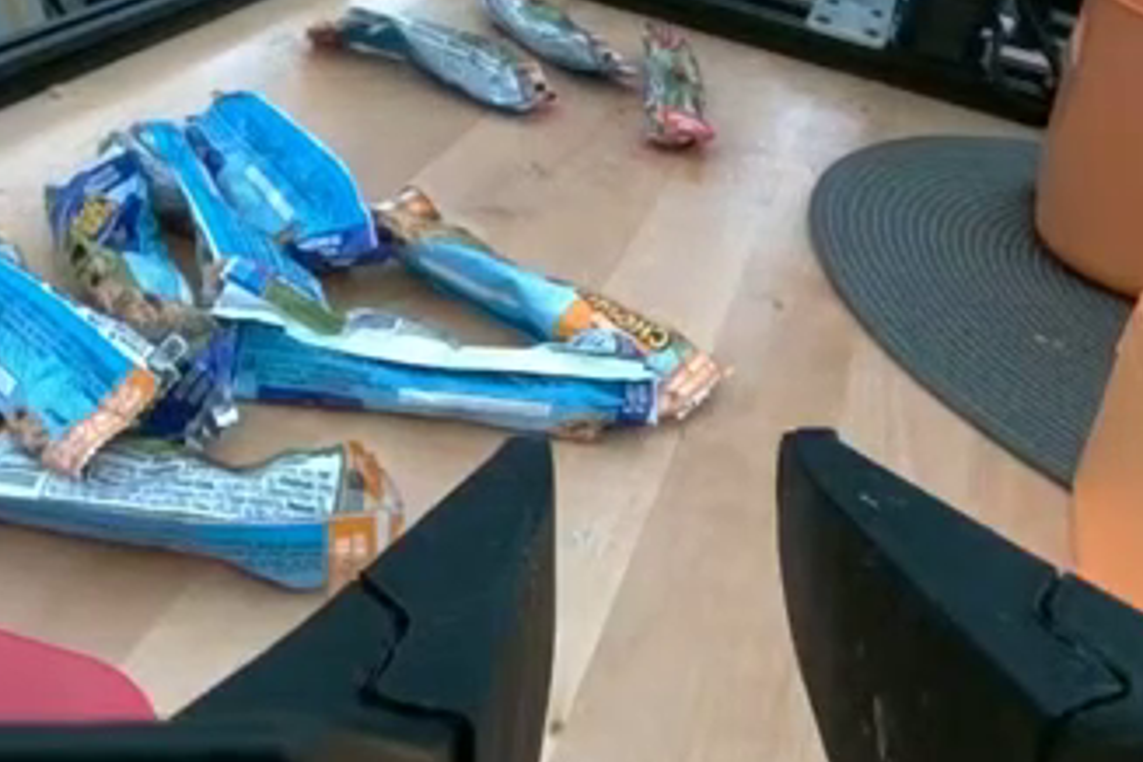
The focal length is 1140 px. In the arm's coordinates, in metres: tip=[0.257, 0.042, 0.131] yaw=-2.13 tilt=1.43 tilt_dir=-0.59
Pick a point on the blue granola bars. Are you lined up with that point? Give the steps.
Blue granola bars: at (183, 312)
Spot straight below the gripper: below the image
Error right in the image ≈ -0.094 m
Error up in the image ≈ 0.183 m
Image right, in the arm's axes = (cos(yaw), sin(yaw)) = (cos(-2.13), sin(-2.13)) = (-0.531, -0.848)
Image up, in the arm's axes = (-sin(yaw), cos(yaw)) = (0.848, -0.531)
Move = error right · image right + error up · image up = -0.094 · (-0.531, -0.848) + 0.183 · (0.848, -0.531) = (0.205, -0.017) m
Target = tip + move = (0.257, 0.042) + (0.205, -0.017) = (0.462, 0.025) m
Length of the move = √(0.205² + (-0.017)²) = 0.206 m
Lined up (within 0.02 m)? 0.206 ≥ 0.02, so no
